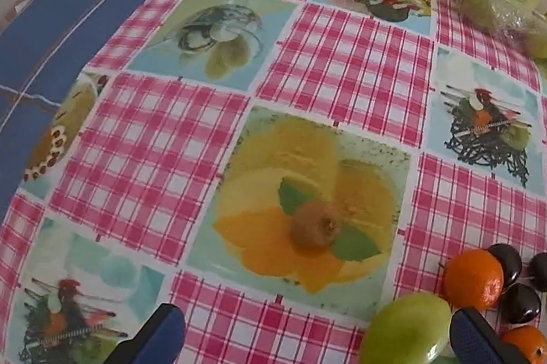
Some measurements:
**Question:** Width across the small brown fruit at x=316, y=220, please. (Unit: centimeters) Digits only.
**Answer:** 2.5

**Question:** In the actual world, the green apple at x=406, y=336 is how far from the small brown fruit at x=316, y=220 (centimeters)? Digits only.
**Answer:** 7.3

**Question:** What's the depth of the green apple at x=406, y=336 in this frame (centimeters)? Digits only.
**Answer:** 13.9

